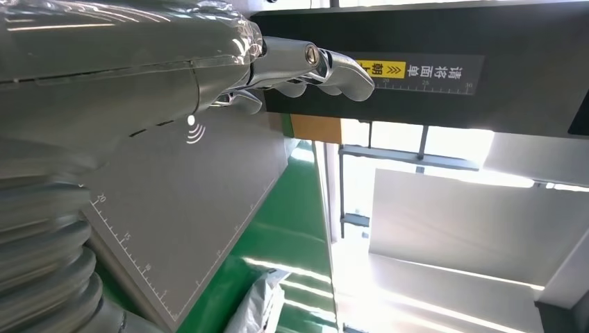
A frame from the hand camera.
Distance of the spot at pixel (x=367, y=46) from the lens, in metres? Format: JSON Answer: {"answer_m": 0.355}
What's the distance to the spot at pixel (x=480, y=68) from the camera position, in metres? Format: JSON Answer: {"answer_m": 0.317}
If I'm looking through this camera, how far away is the spot at pixel (x=467, y=25), in metres? Format: JSON Answer: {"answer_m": 0.303}
Could you estimate how far the spot at pixel (x=471, y=29) is from the camera, in metres? Format: JSON Answer: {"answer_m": 0.304}
Could you work out the distance between the spot at pixel (x=467, y=25) and the spot at pixel (x=485, y=114), in metres? Format: JSON Answer: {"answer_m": 0.100}
Could you work out the distance between the spot at pixel (x=398, y=104) and the spot at pixel (x=480, y=68), in metres? Format: JSON Answer: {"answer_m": 0.094}
depth from camera for the spot at pixel (x=398, y=104)
[metres] Format: JSON Answer: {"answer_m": 0.375}
How long would a straight line from the spot at pixel (x=367, y=46) to the spot at pixel (x=471, y=29) be, in metres? Format: JSON Answer: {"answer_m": 0.107}
